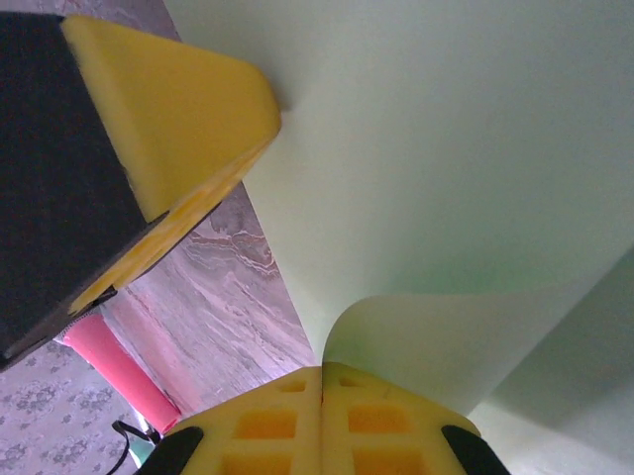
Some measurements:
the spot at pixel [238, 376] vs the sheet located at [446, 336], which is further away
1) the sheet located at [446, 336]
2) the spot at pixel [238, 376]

2) the spot at pixel [238, 376]

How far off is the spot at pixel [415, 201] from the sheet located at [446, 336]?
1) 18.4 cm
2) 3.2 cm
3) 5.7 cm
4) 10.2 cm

2) 3.2 cm

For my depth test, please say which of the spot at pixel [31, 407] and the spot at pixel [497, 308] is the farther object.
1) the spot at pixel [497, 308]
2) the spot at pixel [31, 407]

2) the spot at pixel [31, 407]

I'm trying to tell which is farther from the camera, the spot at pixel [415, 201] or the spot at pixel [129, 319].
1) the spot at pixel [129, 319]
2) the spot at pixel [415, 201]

1) the spot at pixel [129, 319]

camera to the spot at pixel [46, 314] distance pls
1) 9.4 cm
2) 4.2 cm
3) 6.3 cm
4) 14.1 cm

3) 6.3 cm

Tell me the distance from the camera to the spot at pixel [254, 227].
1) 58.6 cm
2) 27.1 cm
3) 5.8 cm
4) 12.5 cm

4) 12.5 cm

